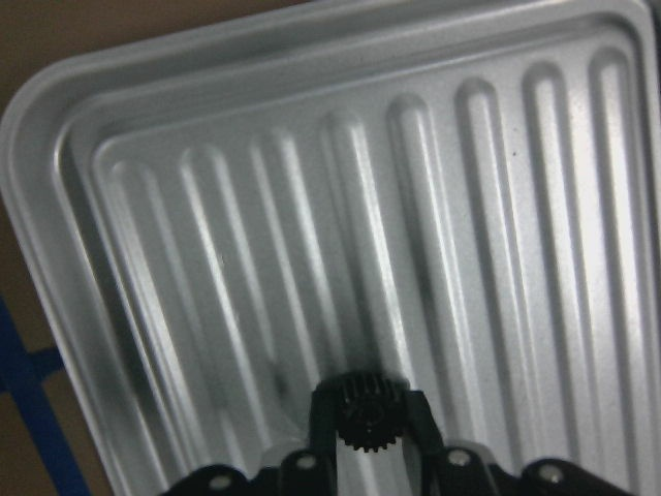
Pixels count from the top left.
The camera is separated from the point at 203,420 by 15 centimetres.
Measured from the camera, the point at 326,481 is 11 centimetres away.
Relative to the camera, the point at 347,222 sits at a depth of 14 centimetres.
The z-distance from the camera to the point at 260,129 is 14 centimetres.
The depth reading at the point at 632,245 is 15 centimetres.
